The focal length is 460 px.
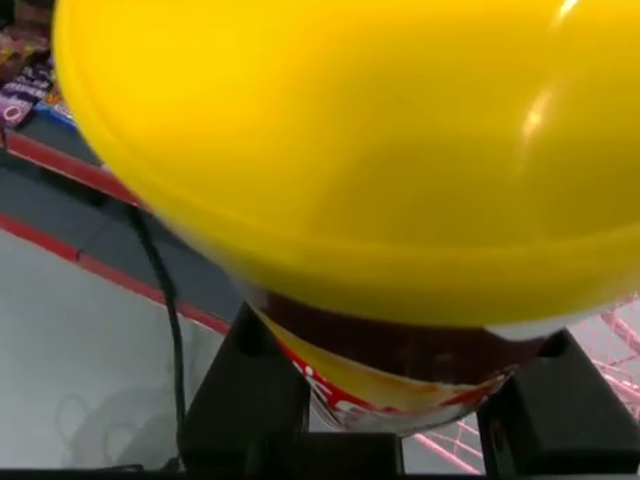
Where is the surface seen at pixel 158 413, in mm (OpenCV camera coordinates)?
(-391, 426, 1163)

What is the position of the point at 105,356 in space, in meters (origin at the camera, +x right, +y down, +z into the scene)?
(-0.550, 0.301, 1.235)

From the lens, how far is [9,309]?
4.292ft

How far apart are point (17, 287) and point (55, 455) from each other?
47.9cm

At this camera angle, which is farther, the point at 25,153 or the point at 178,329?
the point at 178,329

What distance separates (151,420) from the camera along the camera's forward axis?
1156 mm

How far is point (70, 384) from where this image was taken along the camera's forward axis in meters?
1.206

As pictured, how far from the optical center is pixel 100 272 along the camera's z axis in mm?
1275

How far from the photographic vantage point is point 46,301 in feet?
4.312

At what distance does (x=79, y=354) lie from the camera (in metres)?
1.241

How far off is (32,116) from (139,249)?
1.396 feet

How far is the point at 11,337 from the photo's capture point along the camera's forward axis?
1.270m

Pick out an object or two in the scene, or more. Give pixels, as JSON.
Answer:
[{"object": "can", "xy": [390, 367]}, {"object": "lid", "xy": [430, 125]}]

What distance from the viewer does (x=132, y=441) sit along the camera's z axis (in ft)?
3.727

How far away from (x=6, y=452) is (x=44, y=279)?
442 mm

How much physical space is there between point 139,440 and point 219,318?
1.107 feet
